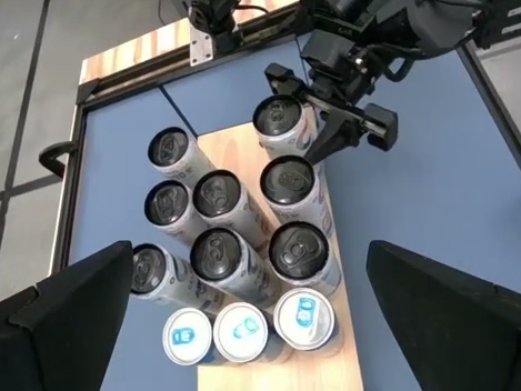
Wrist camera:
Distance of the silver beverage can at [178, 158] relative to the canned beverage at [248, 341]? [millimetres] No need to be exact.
204 mm.

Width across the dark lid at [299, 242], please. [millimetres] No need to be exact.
51 mm.

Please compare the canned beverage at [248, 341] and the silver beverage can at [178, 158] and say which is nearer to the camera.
The canned beverage.

